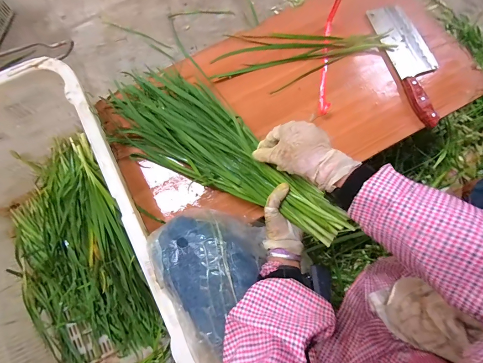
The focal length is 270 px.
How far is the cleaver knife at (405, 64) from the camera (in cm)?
56.1
